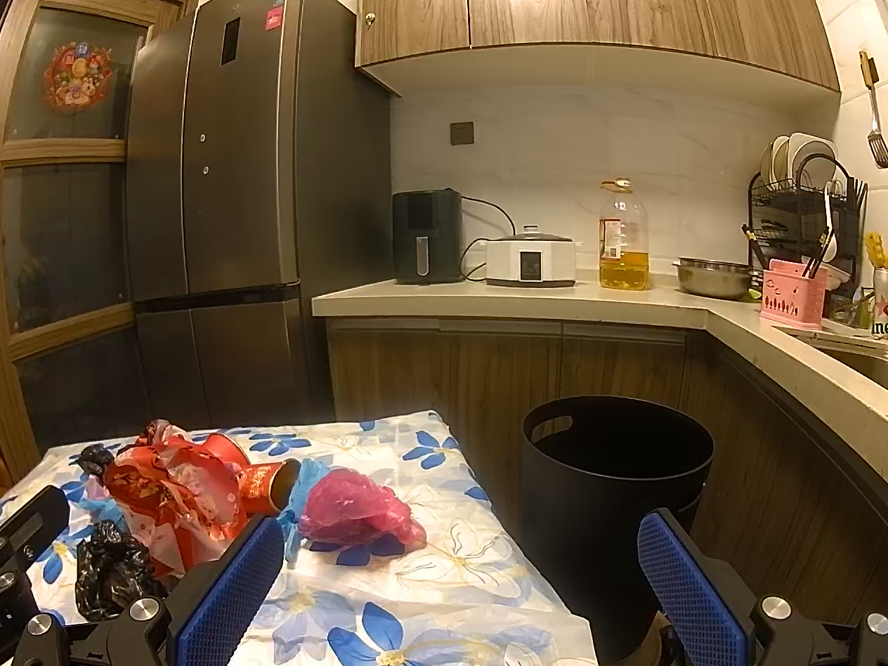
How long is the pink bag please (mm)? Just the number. 93
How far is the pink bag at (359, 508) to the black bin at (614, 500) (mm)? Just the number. 225
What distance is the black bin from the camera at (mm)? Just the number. 368
